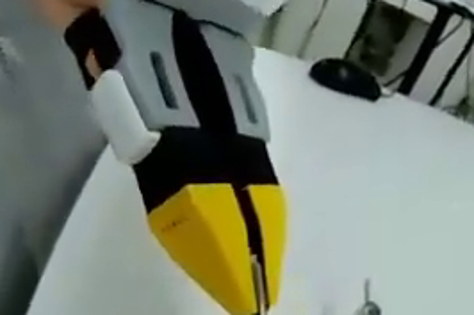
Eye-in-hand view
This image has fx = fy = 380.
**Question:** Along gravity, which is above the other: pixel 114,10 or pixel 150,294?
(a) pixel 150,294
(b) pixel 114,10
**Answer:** b

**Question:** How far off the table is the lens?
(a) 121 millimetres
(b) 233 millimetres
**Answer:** b

